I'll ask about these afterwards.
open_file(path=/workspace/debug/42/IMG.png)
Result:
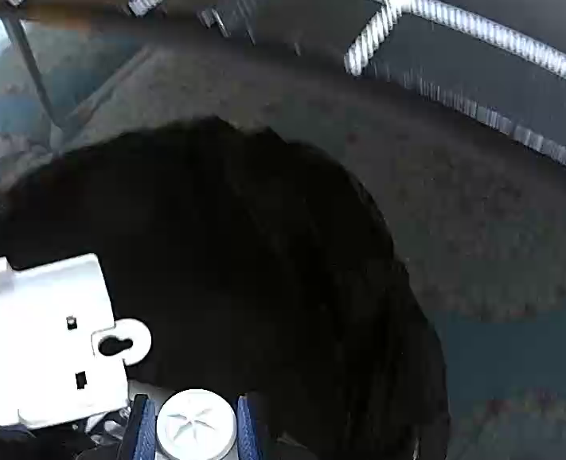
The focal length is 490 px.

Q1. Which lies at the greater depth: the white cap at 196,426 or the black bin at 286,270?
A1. the black bin

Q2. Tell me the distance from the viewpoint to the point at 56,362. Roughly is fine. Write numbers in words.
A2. thirteen centimetres

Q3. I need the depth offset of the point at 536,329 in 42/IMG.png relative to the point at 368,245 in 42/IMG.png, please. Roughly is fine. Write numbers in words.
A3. fourteen centimetres

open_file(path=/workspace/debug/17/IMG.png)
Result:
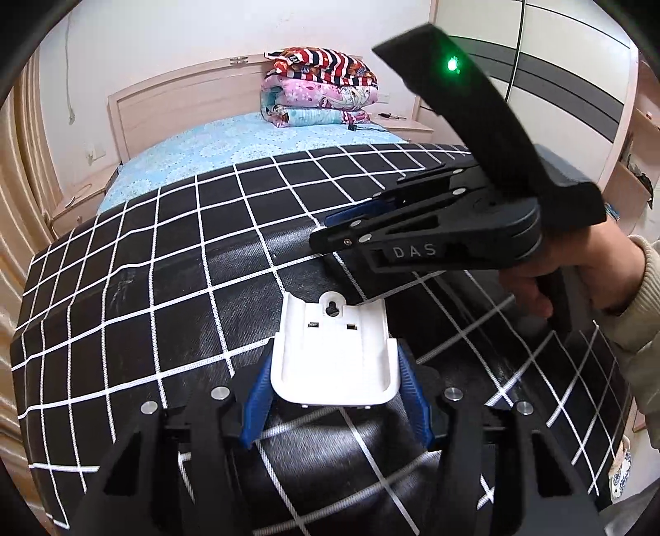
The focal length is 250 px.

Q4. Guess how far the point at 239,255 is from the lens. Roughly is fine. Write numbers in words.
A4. eighteen centimetres

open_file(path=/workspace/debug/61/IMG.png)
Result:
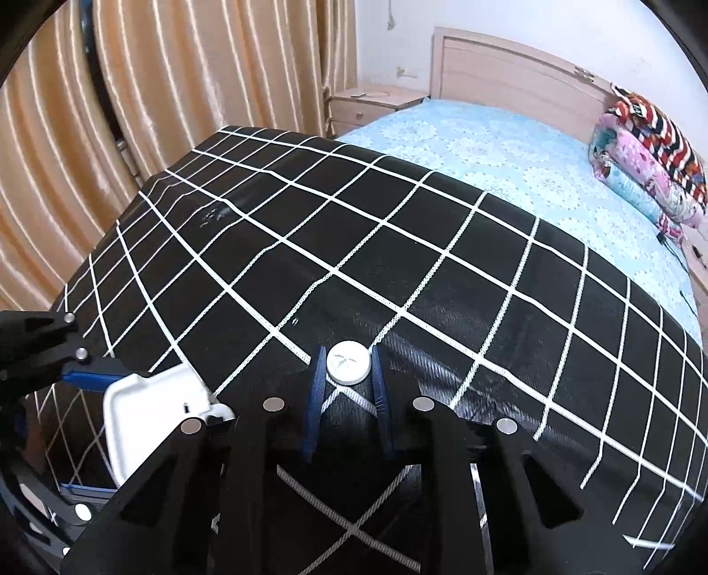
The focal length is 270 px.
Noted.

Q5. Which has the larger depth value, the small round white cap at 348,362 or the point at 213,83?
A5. the point at 213,83

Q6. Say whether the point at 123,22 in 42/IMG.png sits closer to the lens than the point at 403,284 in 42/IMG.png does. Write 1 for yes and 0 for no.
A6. 1

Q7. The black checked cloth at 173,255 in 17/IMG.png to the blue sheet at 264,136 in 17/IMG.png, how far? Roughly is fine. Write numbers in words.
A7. one hundred eighteen centimetres

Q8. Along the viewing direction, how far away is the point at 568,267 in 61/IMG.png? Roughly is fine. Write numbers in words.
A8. fifteen centimetres

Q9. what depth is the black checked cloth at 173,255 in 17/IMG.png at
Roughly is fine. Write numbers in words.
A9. eighteen centimetres

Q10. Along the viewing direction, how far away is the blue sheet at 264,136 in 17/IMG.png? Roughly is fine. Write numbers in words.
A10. one hundred nine centimetres

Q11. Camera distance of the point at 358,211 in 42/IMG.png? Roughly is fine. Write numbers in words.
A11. eighteen centimetres

